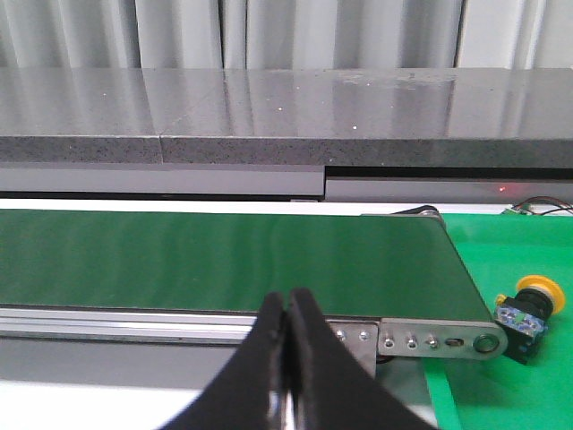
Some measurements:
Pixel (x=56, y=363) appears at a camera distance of 35 centimeters.
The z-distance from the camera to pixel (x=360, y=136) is 58 centimeters.
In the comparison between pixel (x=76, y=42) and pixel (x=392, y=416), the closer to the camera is pixel (x=392, y=416).
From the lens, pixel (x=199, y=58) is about 110 centimeters away.
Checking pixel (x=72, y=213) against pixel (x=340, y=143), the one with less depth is pixel (x=72, y=213).
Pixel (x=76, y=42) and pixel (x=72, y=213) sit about 81 centimeters from each other.
